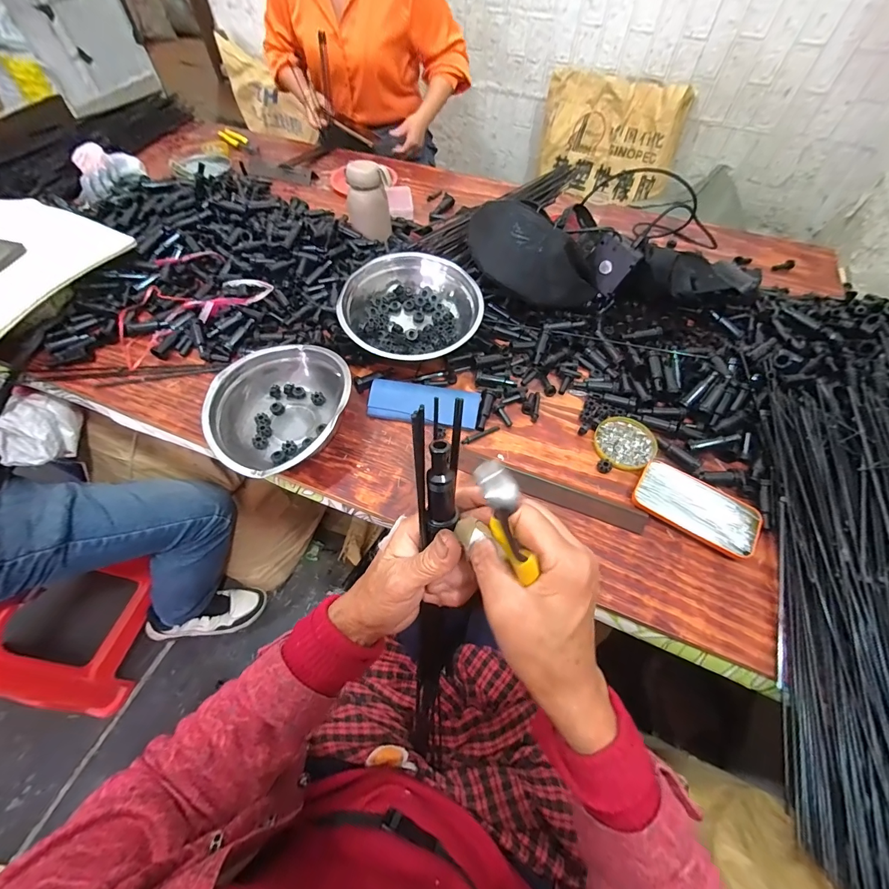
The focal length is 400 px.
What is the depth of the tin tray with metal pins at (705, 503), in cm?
50.6
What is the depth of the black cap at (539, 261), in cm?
66.5
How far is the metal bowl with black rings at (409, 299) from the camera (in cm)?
64.2
